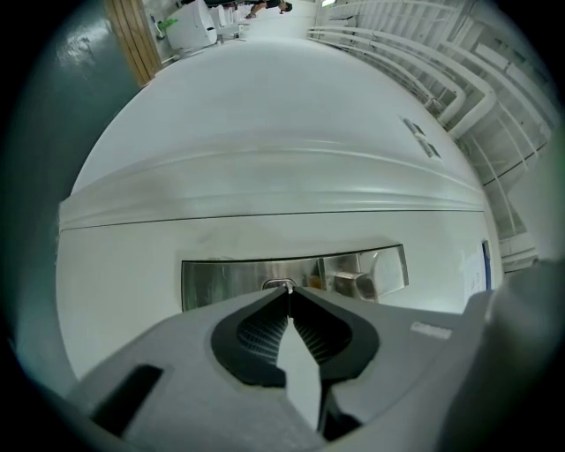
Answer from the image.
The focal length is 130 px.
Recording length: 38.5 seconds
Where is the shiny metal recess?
It is set into the front of the large white object, just beyond the tips of the gripper.
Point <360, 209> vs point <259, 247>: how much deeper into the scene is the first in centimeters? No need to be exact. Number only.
3
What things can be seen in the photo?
Gripper jaws, a white cabinet-like object, a shiny metal recess, white pipes or rails, and a floor
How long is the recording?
The recording is 38.5 seconds long.
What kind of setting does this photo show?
It shows an indoor space with a large white cabinet-like object, a blue-green floor and white pipes or rails in the background.
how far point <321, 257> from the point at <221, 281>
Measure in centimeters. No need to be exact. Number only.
12
